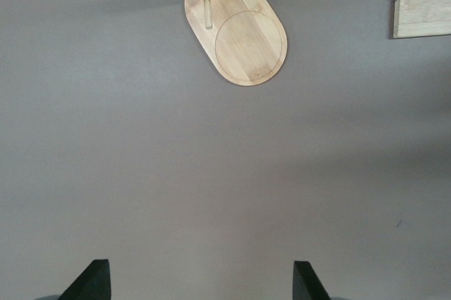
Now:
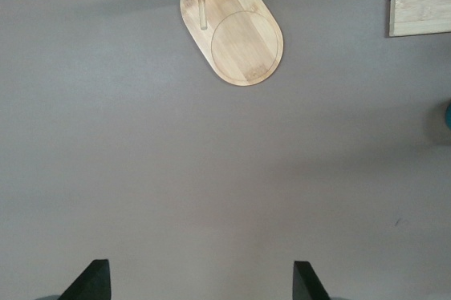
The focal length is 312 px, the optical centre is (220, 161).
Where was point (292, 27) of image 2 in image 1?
[296, 28]
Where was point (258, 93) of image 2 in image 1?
[262, 93]
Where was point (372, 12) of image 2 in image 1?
[376, 13]
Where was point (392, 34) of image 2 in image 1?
[396, 35]
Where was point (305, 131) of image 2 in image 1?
[308, 131]
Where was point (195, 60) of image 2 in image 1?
[198, 60]
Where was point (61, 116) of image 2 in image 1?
[63, 114]
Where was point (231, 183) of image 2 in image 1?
[233, 183]
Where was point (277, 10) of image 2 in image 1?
[281, 11]
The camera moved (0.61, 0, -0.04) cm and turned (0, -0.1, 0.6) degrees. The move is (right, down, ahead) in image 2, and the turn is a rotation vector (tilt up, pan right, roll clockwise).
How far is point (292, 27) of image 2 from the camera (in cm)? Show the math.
In image 1: (296, 28)
Lens distortion: small
With the camera's turn undone = (296, 28) rotated by (0, 0.1, -0.6) degrees = (295, 27)
Disparity in x = 295 - 292 = 3 px, too small to triangulate
Estimated depth: about 55.4 cm
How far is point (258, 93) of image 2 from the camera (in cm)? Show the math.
In image 1: (262, 93)
Lens distortion: small
With the camera's turn undone = (262, 93) rotated by (0, 0.1, -0.6) degrees = (262, 93)
Disparity in x = 262 - 258 = 4 px, too small to triangulate
Estimated depth: about 58.3 cm
